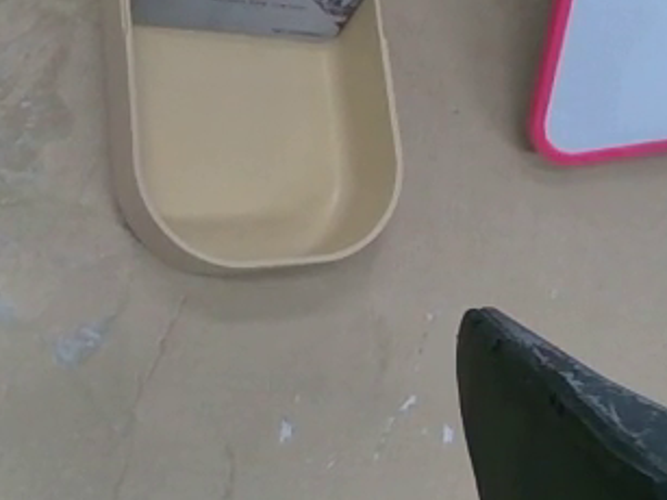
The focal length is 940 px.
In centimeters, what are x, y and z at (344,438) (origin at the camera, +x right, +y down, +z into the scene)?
(0.3, 7.3, 37.3)

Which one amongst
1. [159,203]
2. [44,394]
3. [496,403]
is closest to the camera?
[496,403]

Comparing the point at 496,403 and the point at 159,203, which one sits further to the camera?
the point at 159,203

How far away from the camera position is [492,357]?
13.3 centimetres

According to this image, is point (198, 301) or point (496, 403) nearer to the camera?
point (496, 403)

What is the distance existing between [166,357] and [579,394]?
0.834 ft

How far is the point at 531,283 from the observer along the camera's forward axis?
0.418 m

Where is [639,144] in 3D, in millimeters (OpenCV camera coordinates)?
(136, -48, 428)

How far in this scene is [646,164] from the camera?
17.92 inches

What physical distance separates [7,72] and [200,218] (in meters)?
0.090

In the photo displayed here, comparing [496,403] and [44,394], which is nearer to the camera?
[496,403]

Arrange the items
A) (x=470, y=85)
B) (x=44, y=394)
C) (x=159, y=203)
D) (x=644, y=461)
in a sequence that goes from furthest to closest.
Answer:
(x=470, y=85), (x=159, y=203), (x=44, y=394), (x=644, y=461)

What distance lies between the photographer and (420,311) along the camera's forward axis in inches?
15.48

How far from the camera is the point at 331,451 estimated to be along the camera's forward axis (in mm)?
370

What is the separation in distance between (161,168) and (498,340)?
0.791ft

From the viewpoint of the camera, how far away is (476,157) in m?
0.415

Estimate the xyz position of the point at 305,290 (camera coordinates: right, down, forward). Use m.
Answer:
(-0.012, 0.015, 0.372)

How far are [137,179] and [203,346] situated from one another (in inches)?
2.95

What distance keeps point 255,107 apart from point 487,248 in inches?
4.70

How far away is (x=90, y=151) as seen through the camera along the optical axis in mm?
341

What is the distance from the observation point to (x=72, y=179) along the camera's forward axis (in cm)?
33.7

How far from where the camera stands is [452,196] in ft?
1.335

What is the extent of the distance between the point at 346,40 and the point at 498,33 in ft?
0.287
